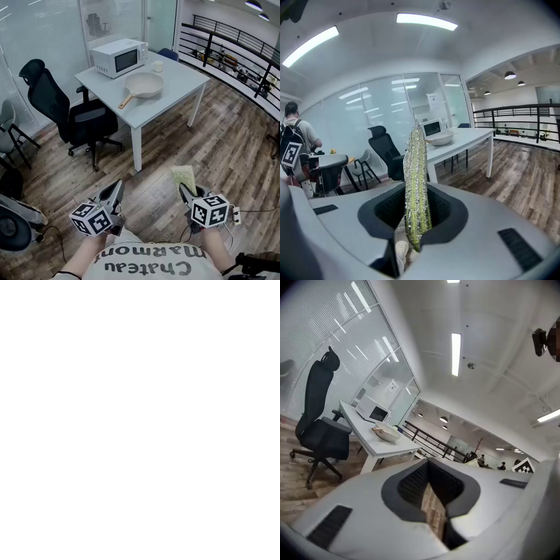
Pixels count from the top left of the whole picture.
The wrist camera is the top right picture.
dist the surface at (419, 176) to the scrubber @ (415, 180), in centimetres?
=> About 0.5 centimetres
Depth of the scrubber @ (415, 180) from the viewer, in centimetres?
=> About 6.9 centimetres
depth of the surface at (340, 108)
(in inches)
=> About 55.6 inches
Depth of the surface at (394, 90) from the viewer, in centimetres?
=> About 178.9 centimetres
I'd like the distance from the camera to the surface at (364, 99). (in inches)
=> About 62.9 inches
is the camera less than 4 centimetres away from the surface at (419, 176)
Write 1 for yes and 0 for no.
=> 0
